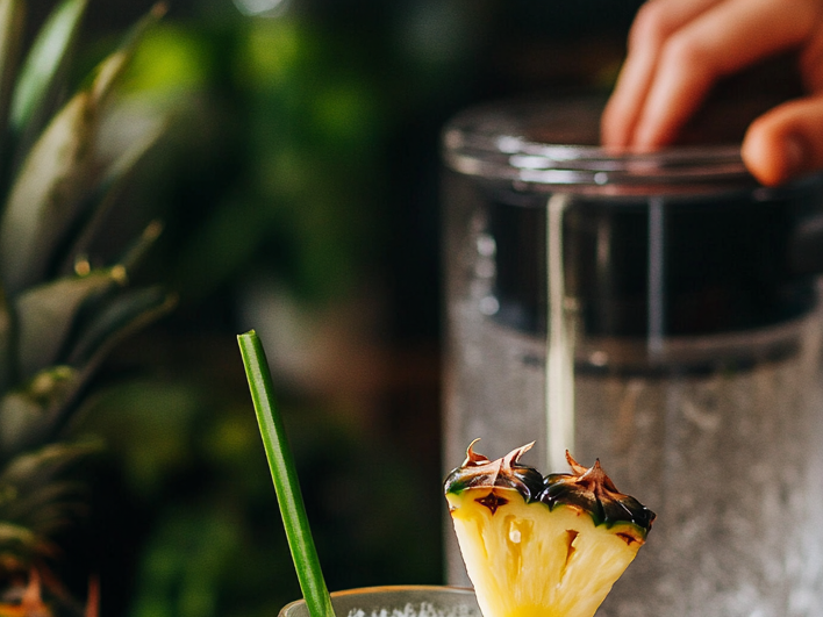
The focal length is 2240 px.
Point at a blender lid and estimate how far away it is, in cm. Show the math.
Pixel: (578, 152)
Edge pixels: (442, 134), (754, 179)
Size in pixels = √((754 - 442)² + (179 - 134)²) = 315 px
Physical size ≈ 10.1 cm
Distance = focal length × physical size / size in pixels = 2240 × 10.1 / 315 = 71.8 cm
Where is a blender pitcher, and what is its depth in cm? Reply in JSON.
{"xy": [687, 433], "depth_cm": 72.1}
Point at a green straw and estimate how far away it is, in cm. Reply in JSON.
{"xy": [286, 486], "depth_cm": 60.7}
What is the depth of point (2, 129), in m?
0.702
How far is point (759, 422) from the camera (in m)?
0.732
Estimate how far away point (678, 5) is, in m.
0.747
